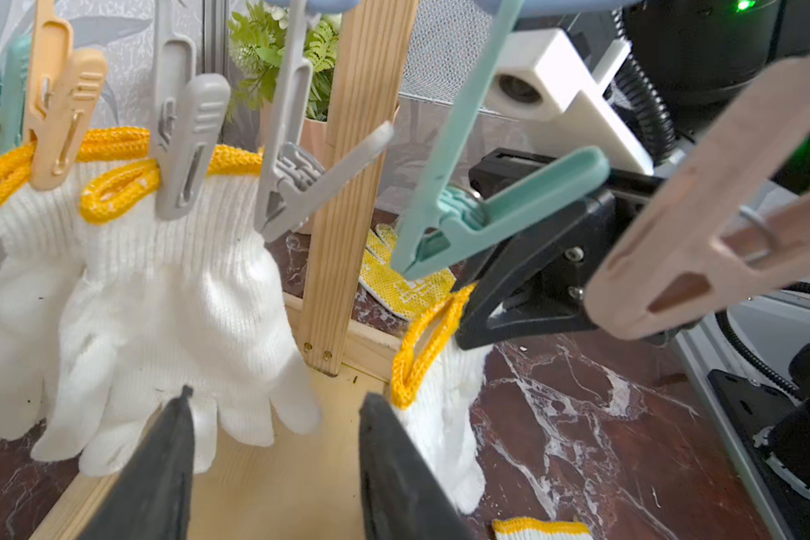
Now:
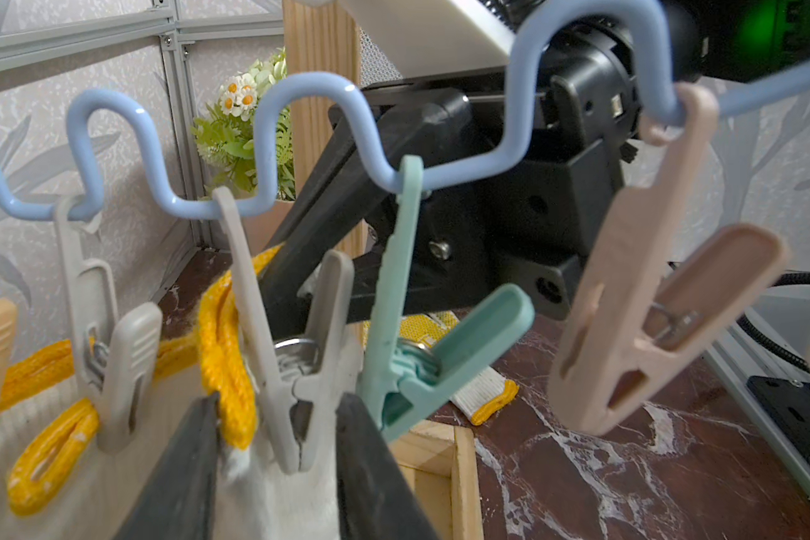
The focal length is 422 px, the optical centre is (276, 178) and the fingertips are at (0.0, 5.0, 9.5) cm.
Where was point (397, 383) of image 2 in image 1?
[440, 220]
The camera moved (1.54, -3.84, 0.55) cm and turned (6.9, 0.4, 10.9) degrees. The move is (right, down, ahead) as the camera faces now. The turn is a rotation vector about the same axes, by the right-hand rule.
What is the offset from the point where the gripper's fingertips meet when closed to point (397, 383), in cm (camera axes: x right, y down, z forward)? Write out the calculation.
Match in image 1: (440, 220)
Lens distortion: small
With the camera's turn undone = (440, 220) rotated by (-6.9, -0.4, -10.9) degrees = (449, 239)
Disparity in y = 239 - 383 = -144 px
Pixels from centre = 239 - 178 = 61 px
Depth = (focal length * move down - pixels from centre * move ahead) / disparity = (422 * (-3.84) - 61 * 0.55) / (-144) = (-1620.48 - 33.55) / (-144) = -1654.03 / (-144) = 11.5 cm
Right of the camera ≈ 3.3 cm
Down from the camera ≈ 5.3 cm
From the fingertips = (right, down, depth) - fingertips = (3.3, 5.3, 11.5) - (0.0, 5.0, 9.5) = (3.3, 0.3, 2.0) cm
Between the fingers? no
